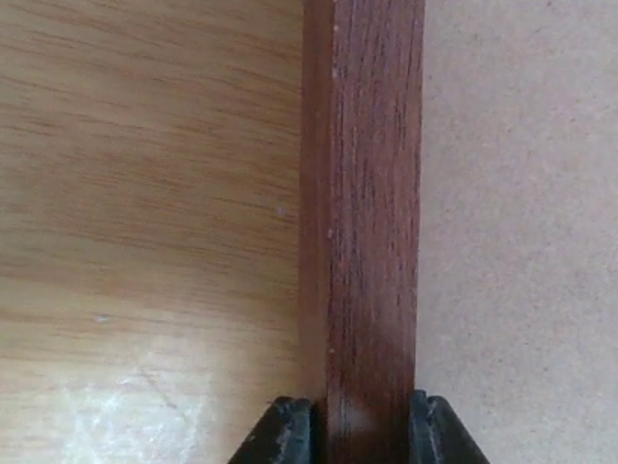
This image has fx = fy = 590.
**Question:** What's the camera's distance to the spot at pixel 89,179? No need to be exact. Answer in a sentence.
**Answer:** Its depth is about 5 in.

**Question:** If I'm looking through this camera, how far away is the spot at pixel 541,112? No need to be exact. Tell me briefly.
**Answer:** Depth: 6 in.

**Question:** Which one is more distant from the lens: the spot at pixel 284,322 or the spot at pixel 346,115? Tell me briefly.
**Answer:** The spot at pixel 284,322.

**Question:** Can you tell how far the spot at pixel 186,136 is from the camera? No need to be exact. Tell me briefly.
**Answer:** 5 in from the camera.

